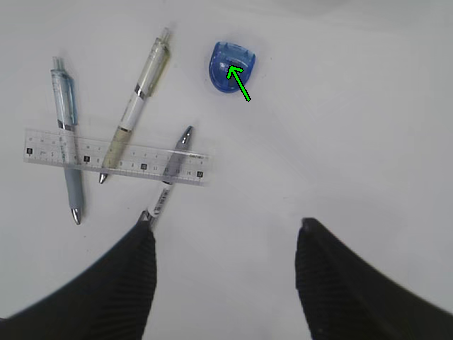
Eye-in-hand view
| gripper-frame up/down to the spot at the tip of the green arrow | up 2.1 centimetres |
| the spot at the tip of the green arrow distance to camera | 29.0 centimetres |
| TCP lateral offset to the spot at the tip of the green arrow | right 1.0 centimetres |
